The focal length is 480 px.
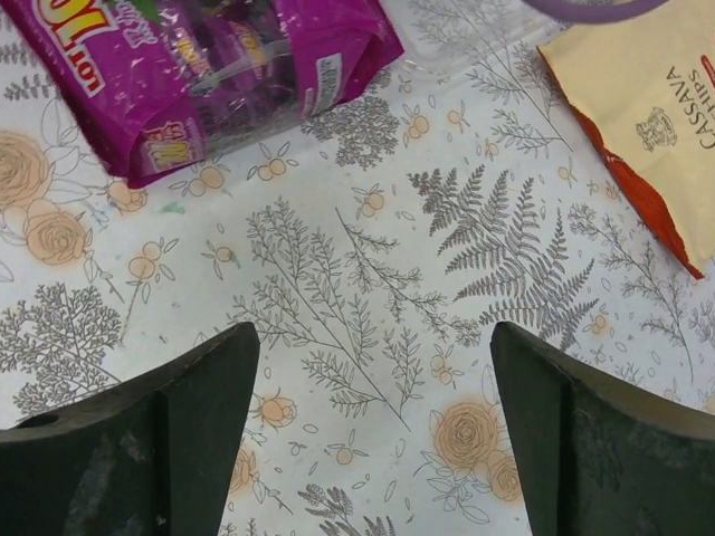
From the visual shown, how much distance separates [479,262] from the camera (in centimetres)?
30.8

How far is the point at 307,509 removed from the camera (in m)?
0.266

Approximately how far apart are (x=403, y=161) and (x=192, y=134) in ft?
0.429

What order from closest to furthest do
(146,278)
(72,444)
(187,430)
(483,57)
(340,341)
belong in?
(72,444) → (187,430) → (146,278) → (340,341) → (483,57)

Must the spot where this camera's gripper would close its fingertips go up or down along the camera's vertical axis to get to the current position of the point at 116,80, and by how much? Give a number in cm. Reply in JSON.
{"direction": "up", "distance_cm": 9.4}

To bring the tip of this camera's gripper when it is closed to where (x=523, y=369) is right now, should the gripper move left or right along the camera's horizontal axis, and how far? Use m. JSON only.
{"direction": "right", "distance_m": 0.036}

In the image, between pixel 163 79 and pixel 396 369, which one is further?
pixel 396 369

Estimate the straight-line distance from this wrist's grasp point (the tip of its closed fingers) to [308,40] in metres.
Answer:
0.142

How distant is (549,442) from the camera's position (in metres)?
0.100

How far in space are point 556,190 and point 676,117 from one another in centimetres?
10.6

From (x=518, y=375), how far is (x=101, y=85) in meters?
0.191

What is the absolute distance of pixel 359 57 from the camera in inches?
9.45

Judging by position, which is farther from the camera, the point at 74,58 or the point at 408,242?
the point at 408,242

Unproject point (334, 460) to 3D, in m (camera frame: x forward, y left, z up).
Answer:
(0.272, 0.013, -0.109)

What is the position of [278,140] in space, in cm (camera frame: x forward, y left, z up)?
(28.3, 4.5, 7.4)

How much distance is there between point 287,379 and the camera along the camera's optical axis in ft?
0.887

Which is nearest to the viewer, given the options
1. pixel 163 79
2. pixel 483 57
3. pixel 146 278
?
pixel 163 79

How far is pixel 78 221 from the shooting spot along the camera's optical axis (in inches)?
9.92

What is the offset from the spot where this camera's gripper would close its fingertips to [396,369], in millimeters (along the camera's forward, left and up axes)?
(138, -18, -40)

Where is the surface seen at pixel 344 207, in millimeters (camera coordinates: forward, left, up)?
(289, 7, 36)

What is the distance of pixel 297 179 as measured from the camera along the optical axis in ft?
0.929

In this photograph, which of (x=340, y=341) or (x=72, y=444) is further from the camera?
(x=340, y=341)

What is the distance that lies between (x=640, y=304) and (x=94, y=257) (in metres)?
0.351

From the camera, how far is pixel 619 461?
0.070 meters

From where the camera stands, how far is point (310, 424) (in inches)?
10.67

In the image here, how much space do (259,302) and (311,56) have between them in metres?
0.130
